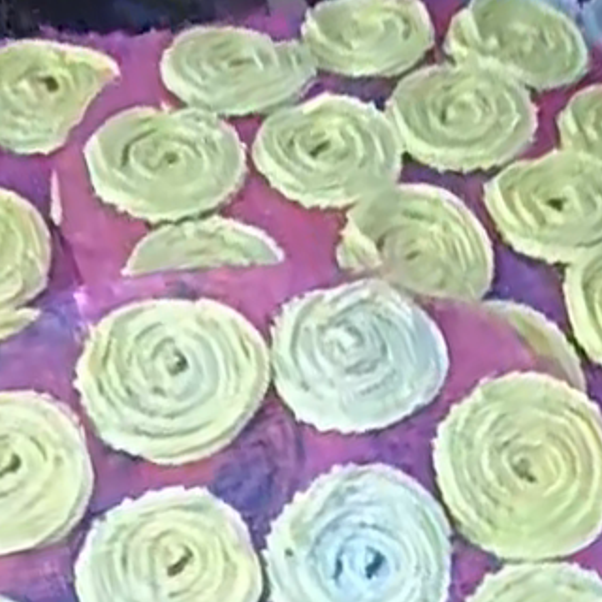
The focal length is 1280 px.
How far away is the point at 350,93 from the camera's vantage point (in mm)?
702

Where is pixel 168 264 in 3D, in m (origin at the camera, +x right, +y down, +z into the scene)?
(-0.063, -0.017, 0.618)

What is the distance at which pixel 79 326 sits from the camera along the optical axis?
1.893ft

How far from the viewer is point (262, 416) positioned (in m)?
0.55

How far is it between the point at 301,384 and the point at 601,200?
19.3 centimetres

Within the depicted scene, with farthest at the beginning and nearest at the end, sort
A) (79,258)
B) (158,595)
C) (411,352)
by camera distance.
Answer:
1. (79,258)
2. (411,352)
3. (158,595)

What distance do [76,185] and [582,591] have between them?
0.31 metres

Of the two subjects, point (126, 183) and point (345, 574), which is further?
point (126, 183)

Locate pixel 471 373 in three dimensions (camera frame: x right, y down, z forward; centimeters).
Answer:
(7.7, 3.3, 57.3)

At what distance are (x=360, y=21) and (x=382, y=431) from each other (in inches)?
11.05

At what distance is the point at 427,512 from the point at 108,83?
29.1 centimetres

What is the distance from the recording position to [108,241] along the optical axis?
0.63 metres

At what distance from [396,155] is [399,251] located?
0.07 m

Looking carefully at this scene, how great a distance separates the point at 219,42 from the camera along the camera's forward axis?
0.71 m

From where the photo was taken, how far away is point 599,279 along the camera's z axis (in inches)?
24.02

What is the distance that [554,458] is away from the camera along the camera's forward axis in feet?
1.81

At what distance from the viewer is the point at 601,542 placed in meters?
0.54

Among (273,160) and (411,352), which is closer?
(411,352)

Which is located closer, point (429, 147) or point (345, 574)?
point (345, 574)

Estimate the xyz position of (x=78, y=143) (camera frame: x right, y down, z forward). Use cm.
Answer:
(-11.3, -8.0, 66.4)

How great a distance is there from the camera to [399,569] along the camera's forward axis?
521mm

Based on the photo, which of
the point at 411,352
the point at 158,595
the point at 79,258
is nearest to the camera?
the point at 158,595

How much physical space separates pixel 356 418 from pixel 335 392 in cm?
1.5
